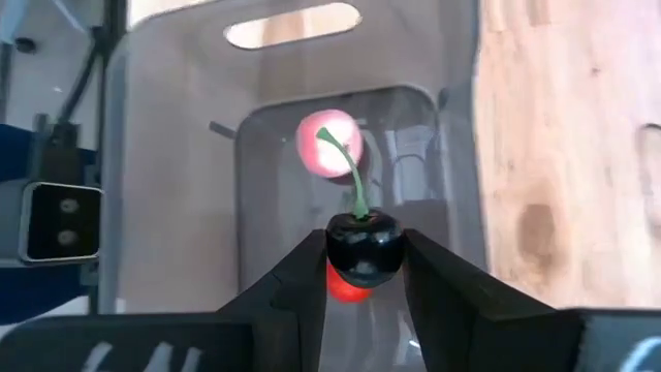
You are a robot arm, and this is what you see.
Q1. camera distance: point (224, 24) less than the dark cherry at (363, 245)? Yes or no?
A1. no

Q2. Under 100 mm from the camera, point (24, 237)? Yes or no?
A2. no

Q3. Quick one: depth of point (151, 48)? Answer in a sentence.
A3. It's about 136 mm away.

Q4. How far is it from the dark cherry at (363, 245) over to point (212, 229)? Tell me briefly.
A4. Best guess: 134 mm.

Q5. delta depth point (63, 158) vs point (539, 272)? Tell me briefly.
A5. Roughly 40 mm farther from the camera.

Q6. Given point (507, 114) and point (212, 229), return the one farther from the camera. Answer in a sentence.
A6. Point (212, 229) is further away.

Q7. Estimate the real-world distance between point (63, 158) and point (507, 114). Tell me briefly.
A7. roughly 256 mm

